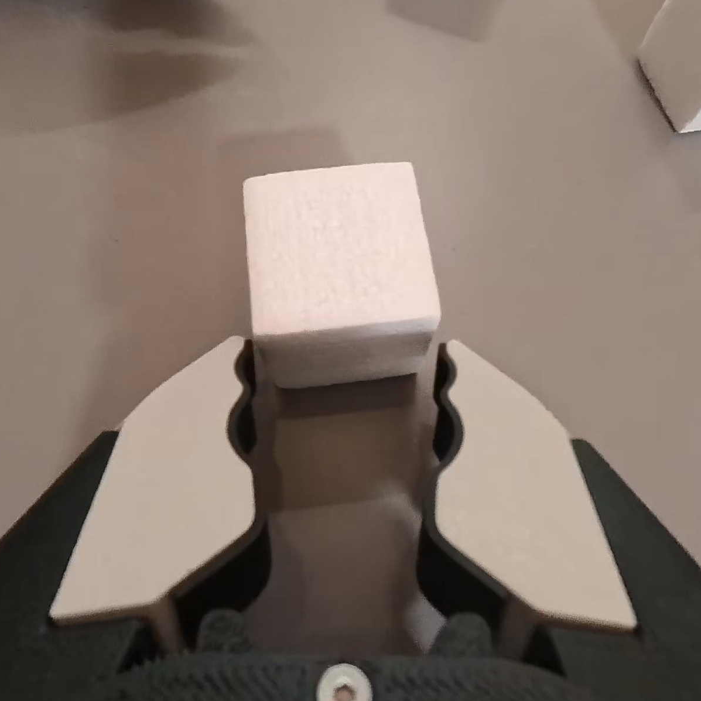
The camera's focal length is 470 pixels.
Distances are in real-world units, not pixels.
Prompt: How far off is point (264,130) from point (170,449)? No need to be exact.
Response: Best guess: 6 in.

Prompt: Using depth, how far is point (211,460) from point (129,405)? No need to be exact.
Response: Best guess: 4 in.

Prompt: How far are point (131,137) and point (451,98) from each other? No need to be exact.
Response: About 5 in apart.

